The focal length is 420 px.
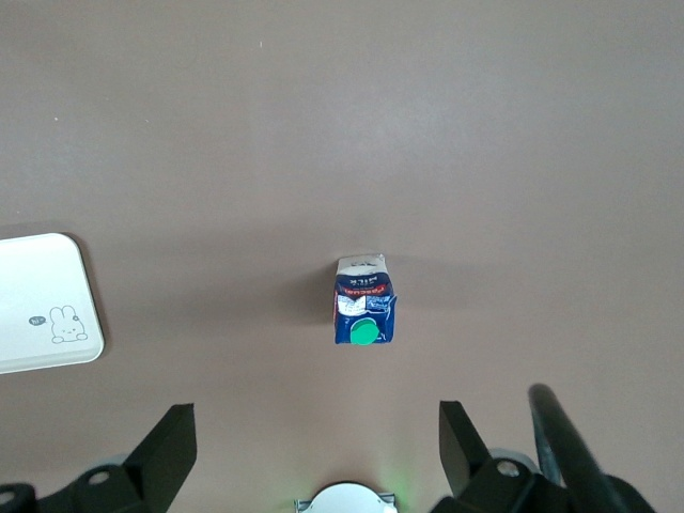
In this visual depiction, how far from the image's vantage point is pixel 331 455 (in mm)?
746

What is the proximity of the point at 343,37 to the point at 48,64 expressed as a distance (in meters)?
0.430

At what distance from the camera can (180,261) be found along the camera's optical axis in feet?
2.170

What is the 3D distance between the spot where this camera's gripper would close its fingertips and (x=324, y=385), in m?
0.574

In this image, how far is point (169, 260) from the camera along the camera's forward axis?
661mm

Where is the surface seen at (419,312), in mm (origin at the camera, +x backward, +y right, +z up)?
(-690, 125, -91)

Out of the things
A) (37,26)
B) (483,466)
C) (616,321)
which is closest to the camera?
(483,466)

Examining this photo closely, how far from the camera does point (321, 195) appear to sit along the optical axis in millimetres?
645

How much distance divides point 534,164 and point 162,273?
61.4cm

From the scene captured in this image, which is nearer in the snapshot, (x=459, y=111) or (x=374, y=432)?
(x=459, y=111)

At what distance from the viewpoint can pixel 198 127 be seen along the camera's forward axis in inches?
24.37

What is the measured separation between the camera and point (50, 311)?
0.665 meters

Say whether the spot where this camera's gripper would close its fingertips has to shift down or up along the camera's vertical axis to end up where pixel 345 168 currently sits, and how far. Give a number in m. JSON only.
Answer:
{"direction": "up", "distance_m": 0.198}

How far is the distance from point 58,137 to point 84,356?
0.352m

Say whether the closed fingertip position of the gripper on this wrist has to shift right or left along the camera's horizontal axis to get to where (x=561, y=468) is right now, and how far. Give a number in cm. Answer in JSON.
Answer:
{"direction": "right", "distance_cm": 7.9}

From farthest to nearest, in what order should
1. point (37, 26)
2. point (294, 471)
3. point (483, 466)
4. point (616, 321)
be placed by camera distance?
1. point (294, 471)
2. point (616, 321)
3. point (37, 26)
4. point (483, 466)

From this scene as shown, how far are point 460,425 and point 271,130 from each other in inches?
22.41

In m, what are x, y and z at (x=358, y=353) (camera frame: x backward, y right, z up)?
(-0.703, 0.024, -0.161)

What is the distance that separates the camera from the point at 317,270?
0.671m

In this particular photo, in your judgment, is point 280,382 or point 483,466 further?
point 280,382

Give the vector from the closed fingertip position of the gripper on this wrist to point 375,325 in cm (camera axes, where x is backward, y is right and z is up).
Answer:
(-32.0, 4.7, -1.9)

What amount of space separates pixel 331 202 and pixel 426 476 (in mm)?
531

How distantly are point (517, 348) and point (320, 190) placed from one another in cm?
43.0

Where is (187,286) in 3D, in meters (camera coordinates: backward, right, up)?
(-0.671, -0.255, -0.047)

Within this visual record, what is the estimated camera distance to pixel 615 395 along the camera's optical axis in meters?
0.731

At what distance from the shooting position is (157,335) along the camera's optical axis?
688mm
